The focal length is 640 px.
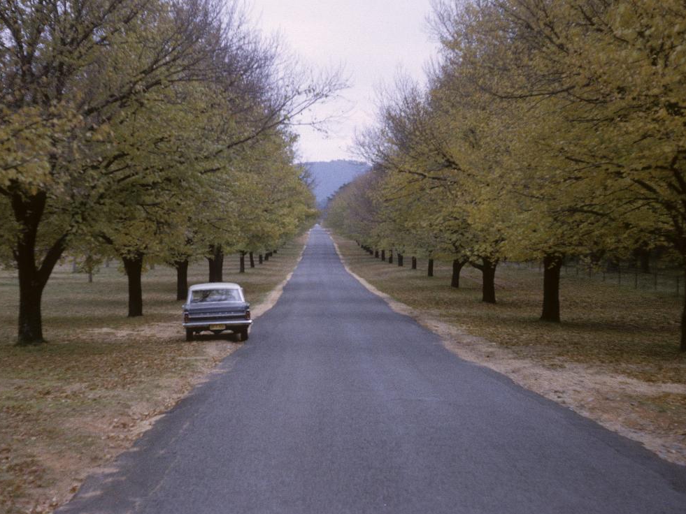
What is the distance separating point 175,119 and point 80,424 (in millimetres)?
8349

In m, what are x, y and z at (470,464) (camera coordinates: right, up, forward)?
(1.34, -2.19, 6.84)

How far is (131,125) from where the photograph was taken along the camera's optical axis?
1441 centimetres

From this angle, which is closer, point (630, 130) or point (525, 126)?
point (630, 130)

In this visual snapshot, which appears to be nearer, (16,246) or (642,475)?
(642,475)

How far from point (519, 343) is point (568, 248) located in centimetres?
367

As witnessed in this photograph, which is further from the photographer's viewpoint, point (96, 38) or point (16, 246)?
point (16, 246)

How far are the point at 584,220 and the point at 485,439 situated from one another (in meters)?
11.3

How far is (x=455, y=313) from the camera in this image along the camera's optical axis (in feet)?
88.9

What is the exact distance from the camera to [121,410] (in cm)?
962

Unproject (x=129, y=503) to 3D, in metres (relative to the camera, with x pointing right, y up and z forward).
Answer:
(-1.92, -2.21, 5.67)

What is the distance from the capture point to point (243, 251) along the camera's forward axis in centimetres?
4655

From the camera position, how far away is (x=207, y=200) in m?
16.5

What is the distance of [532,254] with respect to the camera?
67.4 feet

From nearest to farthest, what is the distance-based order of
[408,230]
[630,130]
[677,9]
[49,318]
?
[677,9]
[630,130]
[49,318]
[408,230]

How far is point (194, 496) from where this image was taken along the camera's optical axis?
5803 millimetres

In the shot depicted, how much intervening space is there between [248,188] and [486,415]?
58.0 feet

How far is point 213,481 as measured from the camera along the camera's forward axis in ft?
20.4

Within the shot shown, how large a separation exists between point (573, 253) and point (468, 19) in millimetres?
8074

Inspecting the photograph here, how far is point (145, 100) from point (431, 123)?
41.6 ft

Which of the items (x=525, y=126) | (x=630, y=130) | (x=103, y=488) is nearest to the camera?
(x=103, y=488)

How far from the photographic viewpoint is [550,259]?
2341 centimetres

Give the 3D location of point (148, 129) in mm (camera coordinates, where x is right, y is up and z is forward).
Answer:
(-4471, 2934, 14580)
